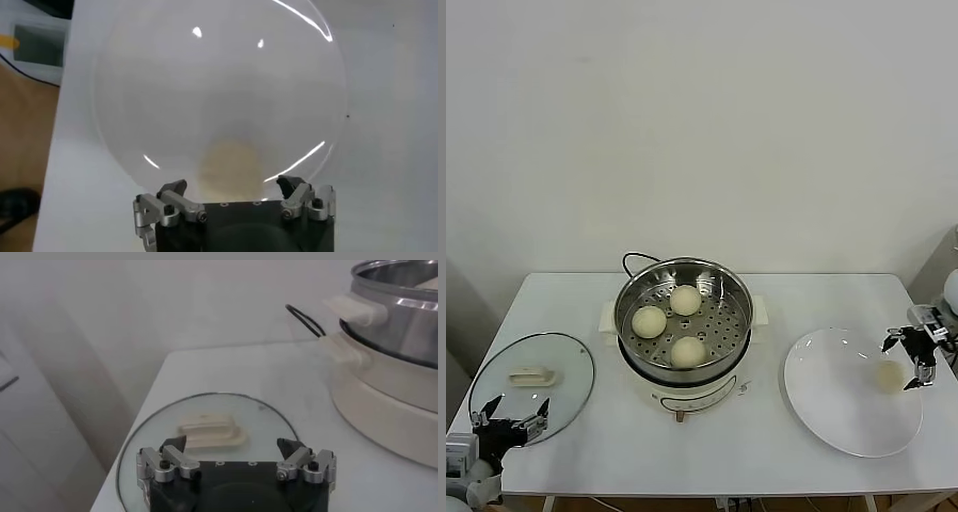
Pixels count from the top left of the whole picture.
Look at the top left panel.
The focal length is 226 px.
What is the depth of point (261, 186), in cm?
29.2
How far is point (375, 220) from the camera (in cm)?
31.5
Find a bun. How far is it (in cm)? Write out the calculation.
Pixel: (231, 161)
Endpoints: (199, 172), (262, 169)
Apparent span = √((262 - 199)² + (172 - 169)²) = 63 px
Real span ≈ 8.3 cm
Distance from the camera = focal length × real span / apparent span = 226 × 8.3 / 63 = 29.8 cm
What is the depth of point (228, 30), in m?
0.300
